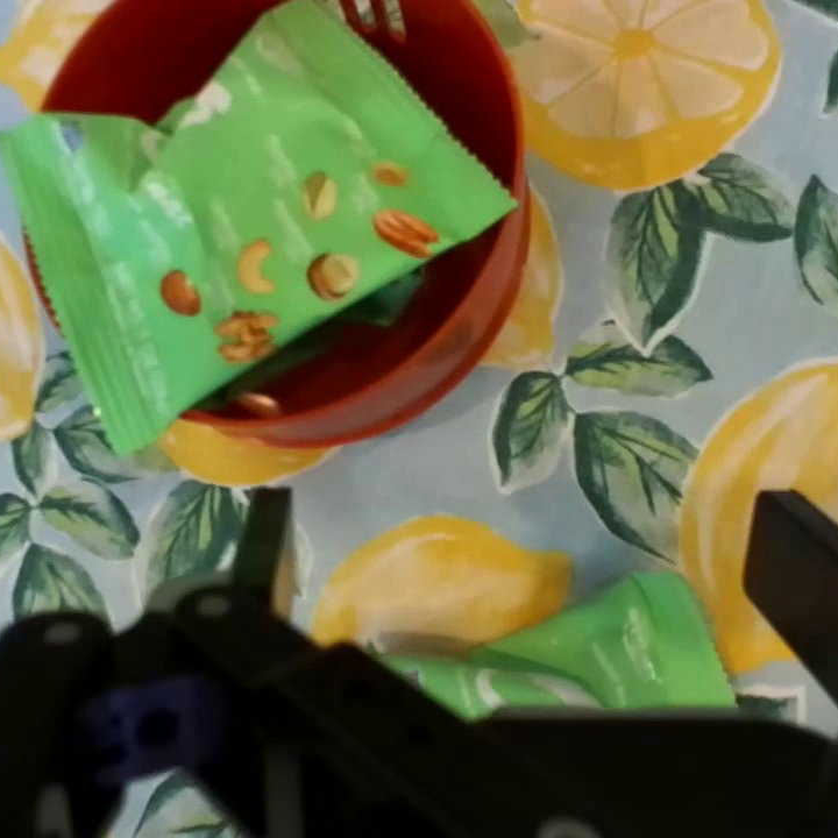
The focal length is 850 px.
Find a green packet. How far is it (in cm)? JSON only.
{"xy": [235, 219], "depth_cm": 19.2}
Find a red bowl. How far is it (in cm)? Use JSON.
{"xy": [147, 56], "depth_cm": 22.2}
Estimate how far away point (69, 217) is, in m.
0.204
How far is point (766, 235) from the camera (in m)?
0.241
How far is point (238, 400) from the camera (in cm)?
22.2
